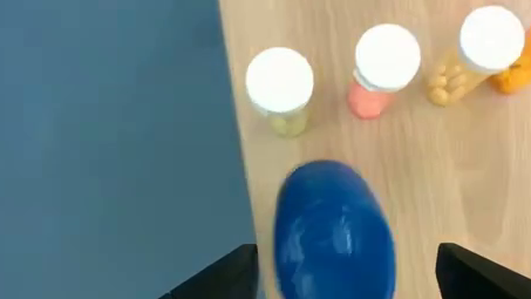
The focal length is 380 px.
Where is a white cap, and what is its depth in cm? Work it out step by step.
Location: (280, 72)
Edges: (245, 80), (313, 80)
Size in pixels = 313 − 245 = 68 px
Real size ≈ 2.7 cm
Depth = focal length × real size ÷ size in pixels = 380 × 2.7 ÷ 68 = 15.1 cm
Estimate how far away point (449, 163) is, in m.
0.213
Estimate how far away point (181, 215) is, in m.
0.353
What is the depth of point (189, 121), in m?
0.356
